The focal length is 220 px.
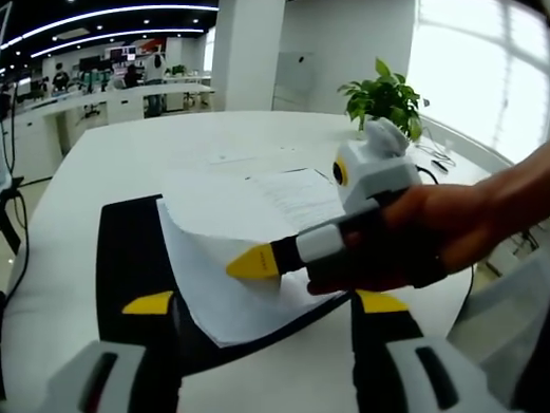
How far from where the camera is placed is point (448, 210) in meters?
0.132

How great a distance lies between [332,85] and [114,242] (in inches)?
122.73

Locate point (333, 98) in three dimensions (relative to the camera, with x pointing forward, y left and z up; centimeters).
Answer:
(273.2, -81.4, 146.3)

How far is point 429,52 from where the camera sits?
152.1 cm

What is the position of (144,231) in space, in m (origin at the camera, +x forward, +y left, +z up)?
(0.297, 0.199, -0.041)

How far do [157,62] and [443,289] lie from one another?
15.832 ft

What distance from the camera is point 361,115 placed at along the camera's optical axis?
79.9cm

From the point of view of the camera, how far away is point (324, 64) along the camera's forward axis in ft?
8.641

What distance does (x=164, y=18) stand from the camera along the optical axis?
406.8 centimetres

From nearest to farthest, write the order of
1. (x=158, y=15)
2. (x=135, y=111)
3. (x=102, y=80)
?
(x=135, y=111), (x=102, y=80), (x=158, y=15)

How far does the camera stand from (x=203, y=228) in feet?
1.057

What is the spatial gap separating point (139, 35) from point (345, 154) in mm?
7723

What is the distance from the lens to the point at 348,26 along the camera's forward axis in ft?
6.954

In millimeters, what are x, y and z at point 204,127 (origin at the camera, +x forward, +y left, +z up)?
(781, 269, 301)

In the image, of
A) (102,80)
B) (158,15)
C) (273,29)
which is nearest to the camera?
(273,29)

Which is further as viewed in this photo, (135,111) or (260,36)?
(260,36)

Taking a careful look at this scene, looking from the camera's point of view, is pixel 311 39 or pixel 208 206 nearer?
pixel 208 206

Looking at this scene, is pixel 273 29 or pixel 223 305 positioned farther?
pixel 273 29

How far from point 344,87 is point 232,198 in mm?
700

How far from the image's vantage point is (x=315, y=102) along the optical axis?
2.995 m

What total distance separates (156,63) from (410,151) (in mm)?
4452

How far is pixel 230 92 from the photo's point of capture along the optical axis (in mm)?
2569

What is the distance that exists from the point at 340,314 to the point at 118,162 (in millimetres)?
594
